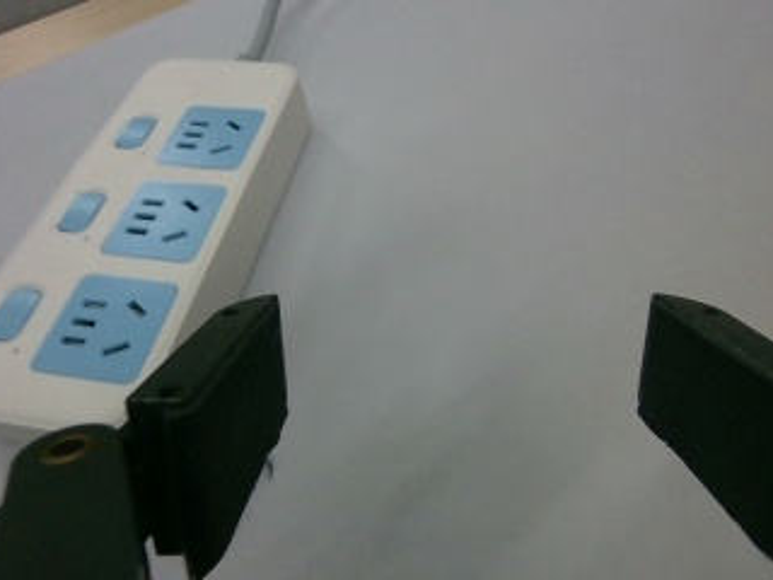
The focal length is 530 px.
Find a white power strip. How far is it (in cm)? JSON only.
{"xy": [129, 262], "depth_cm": 17.0}
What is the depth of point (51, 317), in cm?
16.0
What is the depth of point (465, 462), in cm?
16.1
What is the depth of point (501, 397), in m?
0.172
